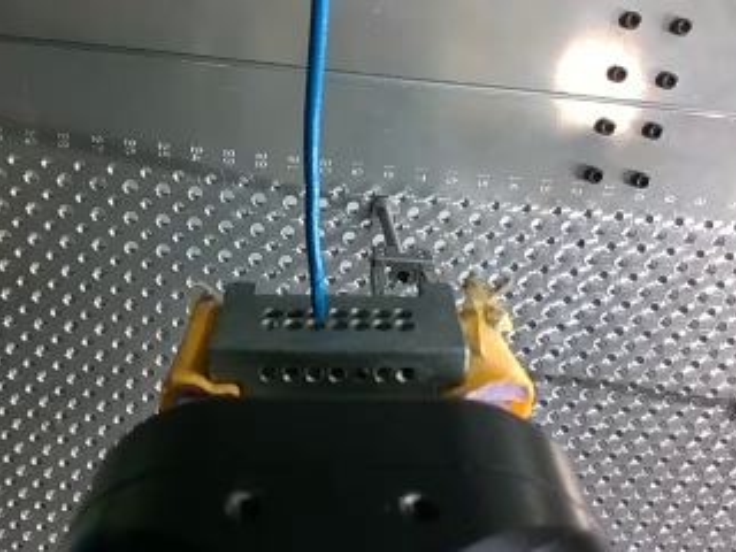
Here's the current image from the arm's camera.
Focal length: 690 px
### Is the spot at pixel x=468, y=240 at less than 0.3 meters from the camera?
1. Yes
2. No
2. No

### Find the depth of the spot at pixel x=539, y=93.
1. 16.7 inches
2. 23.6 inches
1. 16.7 inches

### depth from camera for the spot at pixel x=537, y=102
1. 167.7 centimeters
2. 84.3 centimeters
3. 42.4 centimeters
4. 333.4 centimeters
3. 42.4 centimeters

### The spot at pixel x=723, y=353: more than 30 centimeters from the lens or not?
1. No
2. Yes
2. Yes

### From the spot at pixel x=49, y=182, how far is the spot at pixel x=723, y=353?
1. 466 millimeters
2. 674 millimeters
1. 466 millimeters

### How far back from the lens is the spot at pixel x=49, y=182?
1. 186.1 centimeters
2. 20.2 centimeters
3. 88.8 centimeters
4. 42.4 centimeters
4. 42.4 centimeters

